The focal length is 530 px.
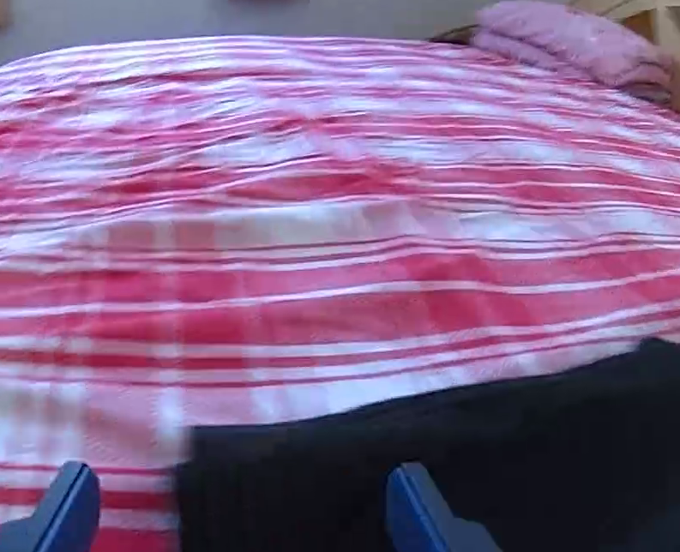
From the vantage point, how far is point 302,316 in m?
0.25

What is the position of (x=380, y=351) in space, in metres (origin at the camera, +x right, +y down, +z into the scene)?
(0.018, 0.034, 0.233)

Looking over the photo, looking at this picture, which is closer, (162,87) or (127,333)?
(127,333)

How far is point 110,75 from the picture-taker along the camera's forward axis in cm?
77.6

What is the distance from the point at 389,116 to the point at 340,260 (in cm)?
36.1

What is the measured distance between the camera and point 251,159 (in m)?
0.43

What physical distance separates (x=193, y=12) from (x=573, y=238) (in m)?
2.06

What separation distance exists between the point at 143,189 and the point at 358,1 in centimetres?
210.8

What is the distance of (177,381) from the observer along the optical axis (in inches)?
7.72

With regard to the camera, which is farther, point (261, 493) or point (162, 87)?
point (162, 87)

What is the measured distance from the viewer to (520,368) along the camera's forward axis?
23.4 cm

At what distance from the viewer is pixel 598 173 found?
526 millimetres

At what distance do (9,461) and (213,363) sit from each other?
9.2cm

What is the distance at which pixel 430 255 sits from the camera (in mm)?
314

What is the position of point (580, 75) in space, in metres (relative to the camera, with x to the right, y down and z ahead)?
(0.644, -0.525, 1.198)

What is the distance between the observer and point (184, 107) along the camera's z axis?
1.867 feet

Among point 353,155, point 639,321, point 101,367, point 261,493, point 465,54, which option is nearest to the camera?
point 261,493

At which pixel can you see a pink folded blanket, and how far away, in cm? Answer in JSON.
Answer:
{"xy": [574, 42], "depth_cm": 121.2}
